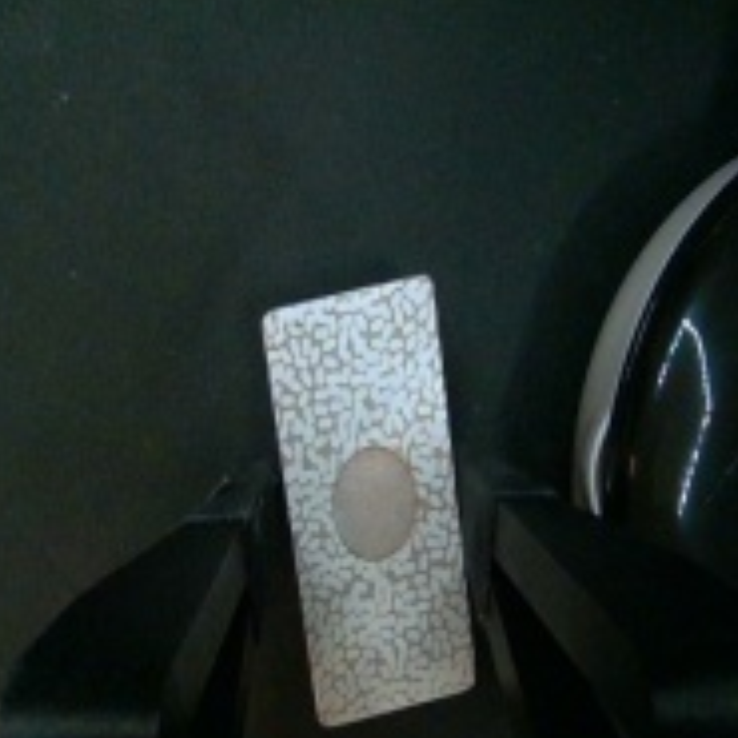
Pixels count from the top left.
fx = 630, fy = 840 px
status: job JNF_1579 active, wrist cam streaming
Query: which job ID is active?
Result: The active job ID is JNF_1579.
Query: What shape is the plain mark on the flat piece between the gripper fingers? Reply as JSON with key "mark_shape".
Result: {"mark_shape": "oval"}
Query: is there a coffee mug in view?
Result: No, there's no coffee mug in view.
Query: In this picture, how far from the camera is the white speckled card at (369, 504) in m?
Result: 0.125
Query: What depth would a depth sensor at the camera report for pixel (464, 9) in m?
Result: 0.146
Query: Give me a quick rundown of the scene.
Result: A light rectangular piece sits between two black gripper fingers, over a dark surface. A shiny black curved object with a silvery rim is partly visible at the right edge.
